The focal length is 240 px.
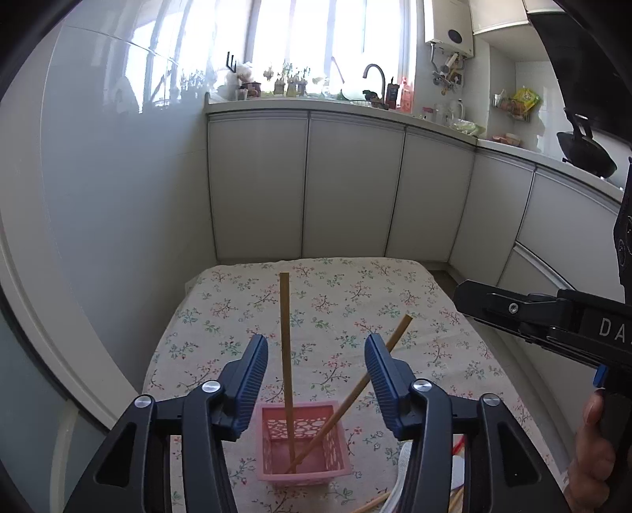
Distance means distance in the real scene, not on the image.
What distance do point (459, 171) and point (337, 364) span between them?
1084mm

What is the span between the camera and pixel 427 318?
0.480 m

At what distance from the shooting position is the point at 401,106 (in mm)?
1251

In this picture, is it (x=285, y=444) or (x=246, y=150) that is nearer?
(x=285, y=444)

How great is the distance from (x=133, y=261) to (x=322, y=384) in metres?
0.465

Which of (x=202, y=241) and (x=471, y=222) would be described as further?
(x=471, y=222)

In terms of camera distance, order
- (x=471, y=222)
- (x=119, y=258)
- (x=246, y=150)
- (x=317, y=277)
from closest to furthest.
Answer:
(x=119, y=258) < (x=317, y=277) < (x=246, y=150) < (x=471, y=222)

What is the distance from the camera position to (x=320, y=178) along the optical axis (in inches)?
36.93

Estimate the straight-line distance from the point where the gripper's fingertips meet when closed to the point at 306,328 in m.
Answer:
0.316

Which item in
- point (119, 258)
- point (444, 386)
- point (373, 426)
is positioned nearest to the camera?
point (373, 426)

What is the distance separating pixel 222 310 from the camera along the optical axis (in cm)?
45.7

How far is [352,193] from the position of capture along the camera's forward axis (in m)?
0.983

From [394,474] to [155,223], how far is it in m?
0.706

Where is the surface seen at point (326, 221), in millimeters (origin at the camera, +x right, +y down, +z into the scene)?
(37, -246, 1043)

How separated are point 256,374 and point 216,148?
3.237 feet

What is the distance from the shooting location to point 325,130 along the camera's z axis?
828mm

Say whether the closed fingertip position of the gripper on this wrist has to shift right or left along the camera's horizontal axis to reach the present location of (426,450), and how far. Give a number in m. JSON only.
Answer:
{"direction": "right", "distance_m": 0.030}

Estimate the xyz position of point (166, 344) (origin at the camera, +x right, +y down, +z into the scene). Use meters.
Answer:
(-0.251, 0.112, 0.340)

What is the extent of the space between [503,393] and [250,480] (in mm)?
425

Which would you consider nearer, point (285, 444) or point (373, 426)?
point (285, 444)

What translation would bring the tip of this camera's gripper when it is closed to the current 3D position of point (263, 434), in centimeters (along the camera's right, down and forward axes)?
(-4.8, 10.7, 5.3)

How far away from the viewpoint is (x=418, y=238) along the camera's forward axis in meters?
1.137

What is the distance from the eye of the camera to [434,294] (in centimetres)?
54.8

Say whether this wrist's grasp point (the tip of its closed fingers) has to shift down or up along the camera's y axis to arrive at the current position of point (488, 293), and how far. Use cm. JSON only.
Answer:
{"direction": "up", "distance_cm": 2.6}

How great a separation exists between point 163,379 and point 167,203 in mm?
498

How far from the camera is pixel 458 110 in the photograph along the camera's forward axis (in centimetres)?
109.4

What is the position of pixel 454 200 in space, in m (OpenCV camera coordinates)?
(0.684, -0.385, 1.032)
